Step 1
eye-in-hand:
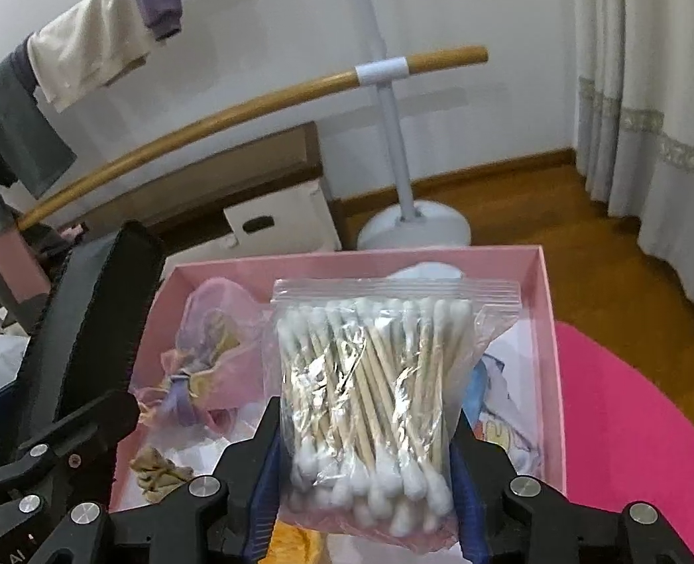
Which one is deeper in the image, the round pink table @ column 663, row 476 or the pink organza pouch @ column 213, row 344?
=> pink organza pouch
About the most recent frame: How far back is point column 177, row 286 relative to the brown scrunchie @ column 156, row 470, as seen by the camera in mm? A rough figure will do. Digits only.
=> 109
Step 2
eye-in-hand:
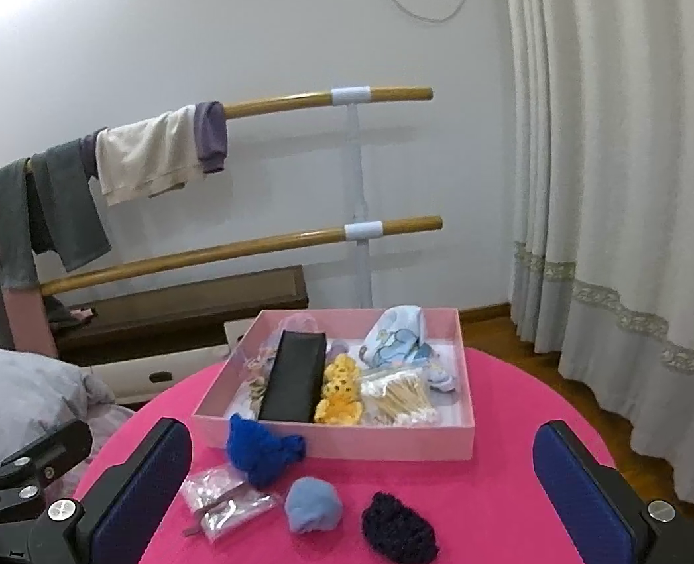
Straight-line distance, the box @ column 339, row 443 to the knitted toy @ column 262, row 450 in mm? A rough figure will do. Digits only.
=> 74
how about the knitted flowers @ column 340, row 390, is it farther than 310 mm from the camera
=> Yes.
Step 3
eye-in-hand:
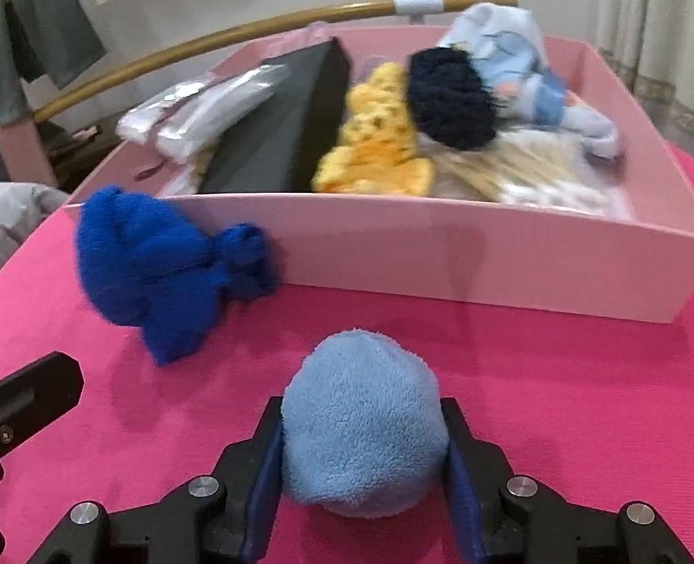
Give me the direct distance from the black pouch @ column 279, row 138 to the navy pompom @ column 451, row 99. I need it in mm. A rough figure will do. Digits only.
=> 81
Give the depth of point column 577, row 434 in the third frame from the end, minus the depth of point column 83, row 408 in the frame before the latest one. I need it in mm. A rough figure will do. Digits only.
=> -444
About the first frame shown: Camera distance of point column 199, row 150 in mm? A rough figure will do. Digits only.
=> 1354
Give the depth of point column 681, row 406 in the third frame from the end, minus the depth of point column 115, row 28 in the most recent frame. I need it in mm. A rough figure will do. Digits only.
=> -327
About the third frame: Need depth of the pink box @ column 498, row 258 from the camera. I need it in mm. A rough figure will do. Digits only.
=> 132
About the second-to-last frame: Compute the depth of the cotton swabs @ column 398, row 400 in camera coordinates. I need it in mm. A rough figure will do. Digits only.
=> 411
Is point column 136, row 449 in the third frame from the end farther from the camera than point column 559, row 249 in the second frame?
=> No.
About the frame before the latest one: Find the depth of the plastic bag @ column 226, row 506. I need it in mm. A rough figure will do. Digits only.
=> 314
